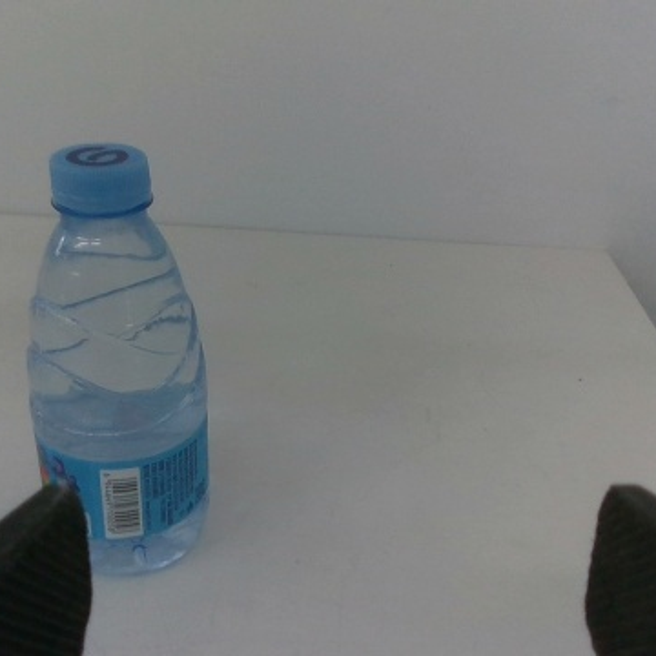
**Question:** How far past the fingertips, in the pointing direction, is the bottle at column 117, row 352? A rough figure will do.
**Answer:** 6 in.

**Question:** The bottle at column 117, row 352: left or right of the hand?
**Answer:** Left.

